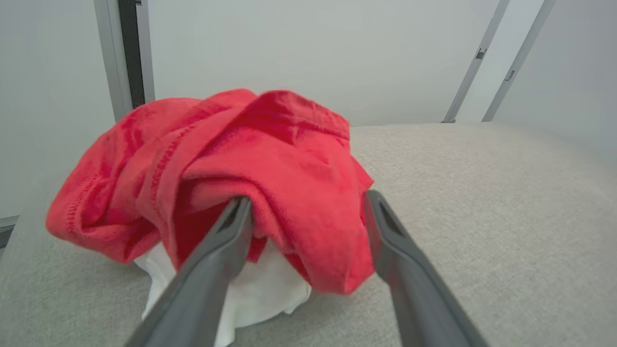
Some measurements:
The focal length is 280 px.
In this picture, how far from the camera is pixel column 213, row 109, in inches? 6.0 inches
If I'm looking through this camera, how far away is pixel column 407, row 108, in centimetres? 99.7 centimetres
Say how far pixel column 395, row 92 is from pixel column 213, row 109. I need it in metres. 0.869 metres
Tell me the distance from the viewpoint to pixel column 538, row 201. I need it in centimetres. 32.1 centimetres
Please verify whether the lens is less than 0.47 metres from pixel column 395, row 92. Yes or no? No
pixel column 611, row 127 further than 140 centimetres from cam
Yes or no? No
